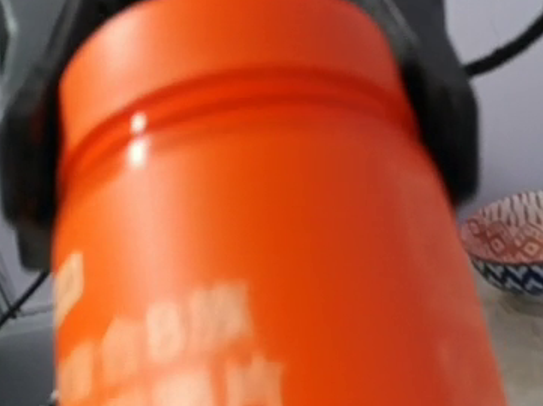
**Question:** The bottle at (269, 327) and pixel (63, 179): distance? No need to be exact. Tell me briefly.
**Answer:** Roughly 4 centimeters in a straight line.

**Question:** I want to know how far the patterned bowl at (536, 239) is from the camera. No need to be exact. Tell me briefly.
**Answer:** That's 61 centimeters.

**Question:** Tell me the distance from the camera to the bottle at (269, 327). No need to be exact. Tell me briefly.
**Answer:** I'd say 7 centimeters.

**Question:** Can you tell how far pixel (125, 122) is from the camera? No need to be exact. Tell me briefly.
**Answer:** I'd estimate 9 centimeters.

